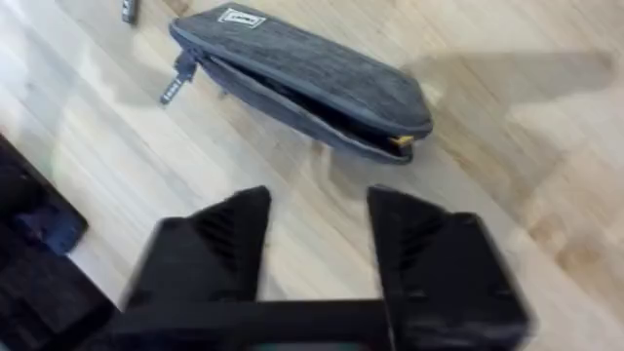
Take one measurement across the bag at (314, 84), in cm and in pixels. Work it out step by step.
Real span ≈ 19.6 cm
Edges: (183, 49), (429, 115)
Span in the image = sqrt((429 - 183)^2 + (115 - 49)^2) = 255 px
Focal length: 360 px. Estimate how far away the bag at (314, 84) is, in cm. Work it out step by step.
Distance from the camera = focal length * real span / span in the image = 360 * 19.6 / 255 = 27.7 cm
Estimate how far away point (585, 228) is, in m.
0.318
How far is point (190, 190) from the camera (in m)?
0.415
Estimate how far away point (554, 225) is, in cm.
32.4
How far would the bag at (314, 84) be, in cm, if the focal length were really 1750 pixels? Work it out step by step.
Distance from the camera = focal length * real span / span in the image = 1750 * 19.6 / 255 = 134.5 cm
